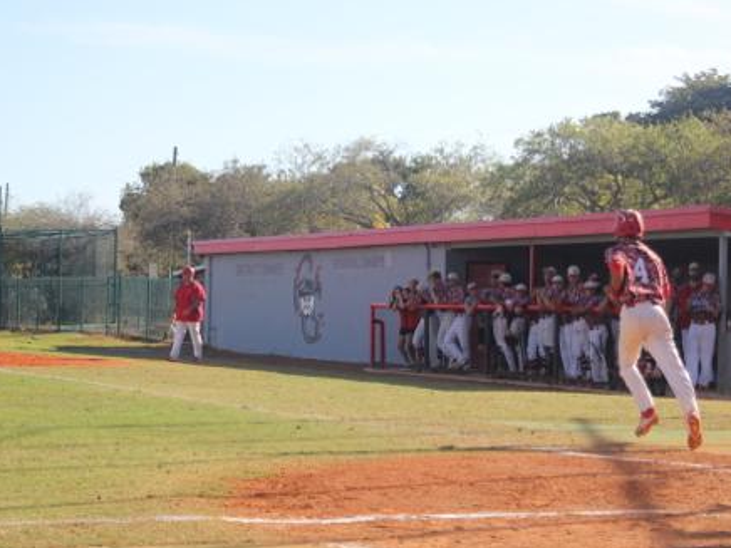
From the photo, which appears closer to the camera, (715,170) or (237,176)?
(715,170)

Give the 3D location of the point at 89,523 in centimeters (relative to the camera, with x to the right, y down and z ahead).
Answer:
(-176, 159, 877)

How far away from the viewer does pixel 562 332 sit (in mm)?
26406

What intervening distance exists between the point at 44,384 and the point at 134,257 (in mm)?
58923

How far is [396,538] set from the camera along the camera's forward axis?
8478 mm

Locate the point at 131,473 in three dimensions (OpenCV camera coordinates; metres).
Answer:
(-1.91, 1.63, 11.23)

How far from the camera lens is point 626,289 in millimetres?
12160

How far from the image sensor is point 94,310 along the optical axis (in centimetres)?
4724

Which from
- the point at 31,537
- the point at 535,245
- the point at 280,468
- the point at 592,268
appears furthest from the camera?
the point at 592,268

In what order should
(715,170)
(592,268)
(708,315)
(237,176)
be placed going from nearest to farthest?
1. (708,315)
2. (592,268)
3. (715,170)
4. (237,176)

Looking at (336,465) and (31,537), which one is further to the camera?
(336,465)

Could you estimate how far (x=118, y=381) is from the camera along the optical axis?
891 inches

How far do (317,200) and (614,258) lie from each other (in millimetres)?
62770

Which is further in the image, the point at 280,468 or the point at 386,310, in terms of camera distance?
the point at 386,310

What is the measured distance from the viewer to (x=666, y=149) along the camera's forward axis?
5404 centimetres

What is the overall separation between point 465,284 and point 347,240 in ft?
12.8

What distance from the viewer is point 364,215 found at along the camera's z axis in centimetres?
7552

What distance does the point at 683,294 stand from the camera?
24.4 meters

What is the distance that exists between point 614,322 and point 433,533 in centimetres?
1720

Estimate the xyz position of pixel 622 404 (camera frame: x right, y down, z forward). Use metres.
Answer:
(3.79, 1.93, 19.98)

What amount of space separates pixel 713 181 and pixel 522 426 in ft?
123

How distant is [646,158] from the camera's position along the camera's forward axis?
2168 inches

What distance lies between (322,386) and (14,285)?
29.8 metres
